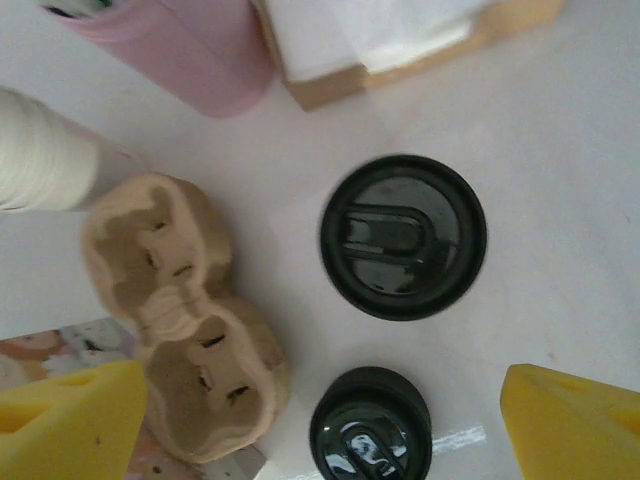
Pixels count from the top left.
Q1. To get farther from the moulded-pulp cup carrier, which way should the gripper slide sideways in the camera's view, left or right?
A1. right

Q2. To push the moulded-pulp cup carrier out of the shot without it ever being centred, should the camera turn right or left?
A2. right

